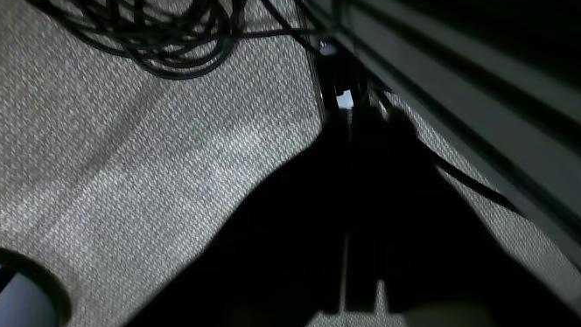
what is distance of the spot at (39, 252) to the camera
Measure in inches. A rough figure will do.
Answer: 25 inches
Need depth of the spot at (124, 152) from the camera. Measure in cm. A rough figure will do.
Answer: 60 centimetres
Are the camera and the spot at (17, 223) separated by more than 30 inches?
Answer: no
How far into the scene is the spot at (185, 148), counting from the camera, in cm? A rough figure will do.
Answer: 60 centimetres
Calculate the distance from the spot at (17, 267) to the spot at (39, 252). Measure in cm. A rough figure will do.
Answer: 3 centimetres
